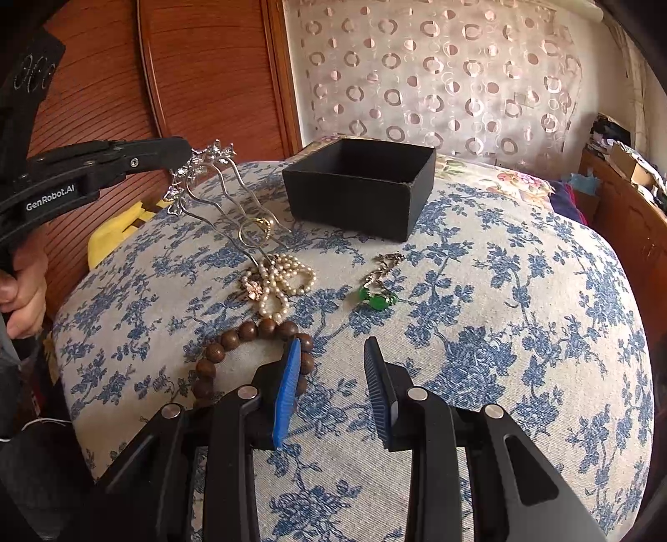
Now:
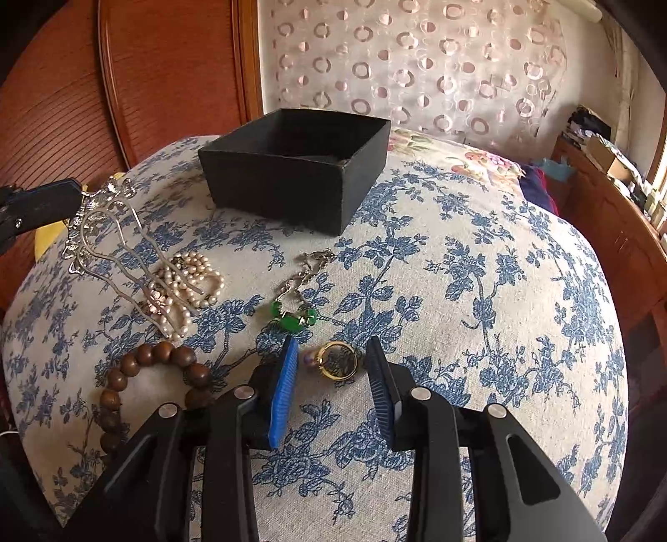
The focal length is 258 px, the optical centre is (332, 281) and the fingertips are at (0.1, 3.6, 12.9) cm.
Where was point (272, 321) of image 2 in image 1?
[361, 303]
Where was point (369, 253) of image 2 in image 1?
[430, 255]
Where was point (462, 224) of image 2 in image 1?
[499, 233]
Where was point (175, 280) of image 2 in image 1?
[271, 273]
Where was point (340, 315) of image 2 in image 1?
[414, 298]
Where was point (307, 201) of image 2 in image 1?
[381, 214]
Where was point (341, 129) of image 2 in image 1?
[396, 157]
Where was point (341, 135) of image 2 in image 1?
[396, 162]
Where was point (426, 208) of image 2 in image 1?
[469, 221]
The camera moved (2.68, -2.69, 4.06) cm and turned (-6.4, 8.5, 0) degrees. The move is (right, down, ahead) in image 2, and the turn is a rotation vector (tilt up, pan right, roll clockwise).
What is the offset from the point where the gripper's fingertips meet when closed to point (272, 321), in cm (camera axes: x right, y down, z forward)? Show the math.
In image 1: (361, 303)
Lens distortion: small
Corrected for the turn = (361, 303) rotated by (6.4, -8.5, 0) degrees = (323, 274)
Shift in x = 323 - 272 = 51 px
Pixels from centre = 323 - 332 = -9 px
Depth = (focal length * move right - pixels from centre * move ahead) / shift = (258 * 2.68 - (-9) * 4.06) / 51 = (691.44 - (-36.54)) / 51 = 727.98 / 51 = 14.3 cm
Right of the camera = (x - centre x) * depth / focal length = (272 - 332) * 14.3 / 258 = -3.3 cm
Down from the camera = (y - centre y) * depth / focal length = (321 - 281) * 14.3 / 258 = 2.2 cm
From the fingertips = (right, down, depth) - fingertips = (-3.3, 2.2, 14.3) - (0.1, 3.6, 12.9) = (-3.4, -1.4, 1.4) cm
Between the fingers? no
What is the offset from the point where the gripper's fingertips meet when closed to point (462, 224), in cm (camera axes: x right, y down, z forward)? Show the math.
In image 1: (499, 233)
Lens distortion: too large to triangulate
Estimated depth ~ 19.6 cm
Right of the camera ~ 11.1 cm
Down from the camera ~ -4.8 cm
From the fingertips = (right, down, depth) - fingertips = (11.1, -4.8, 19.6) - (0.1, 3.6, 12.9) = (11.0, -8.4, 6.7) cm
Between the fingers? no
